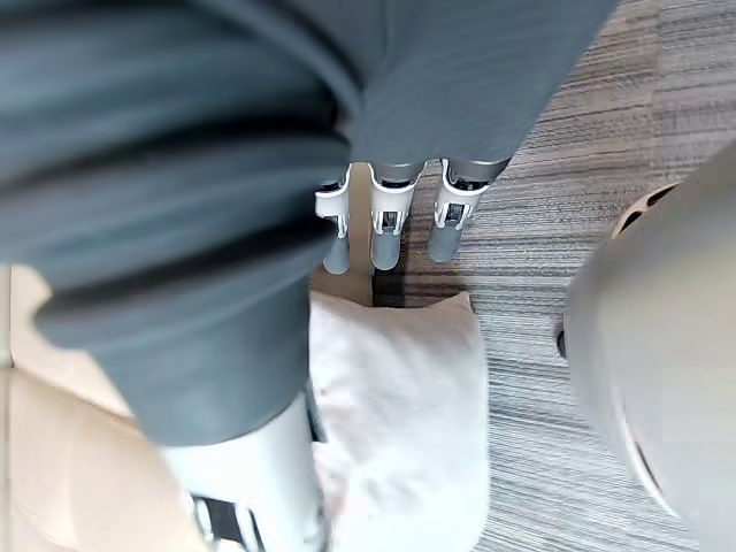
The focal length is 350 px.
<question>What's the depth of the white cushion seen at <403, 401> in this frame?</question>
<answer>36.9 centimeters.</answer>
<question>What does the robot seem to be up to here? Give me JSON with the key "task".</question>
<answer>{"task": "reaching towards a white cushion, perhaps to pick it up or place it"}</answer>
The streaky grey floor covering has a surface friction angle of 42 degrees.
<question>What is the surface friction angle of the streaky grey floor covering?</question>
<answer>42 degrees</answer>
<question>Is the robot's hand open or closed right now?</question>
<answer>It looks open</answer>
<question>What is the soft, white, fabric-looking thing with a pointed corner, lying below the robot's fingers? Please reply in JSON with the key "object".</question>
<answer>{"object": "a white cushion or pillow"}</answer>
